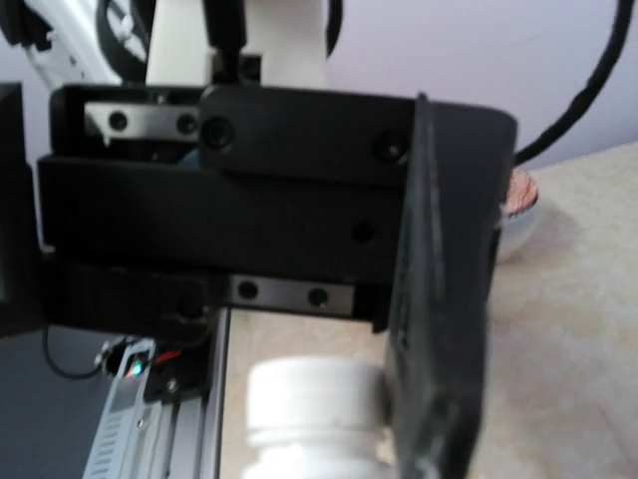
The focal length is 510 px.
The camera sees the surface at (x=159, y=190) at a depth of 12.8 cm.
The surface at (x=530, y=223) is farther from the camera than the surface at (x=159, y=324) by 35.9 cm.
From where the picture was taken, the surface at (x=397, y=92) is about 68.0 cm away.
The depth of the surface at (x=578, y=457) is 30.9 cm.
From the lens, the surface at (x=156, y=276) is about 12.8 cm away.
distance from the surface at (x=159, y=190) to the surface at (x=530, y=223) is roughly 44.6 cm
distance from the surface at (x=578, y=457) to the surface at (x=397, y=92) is roughly 51.5 cm
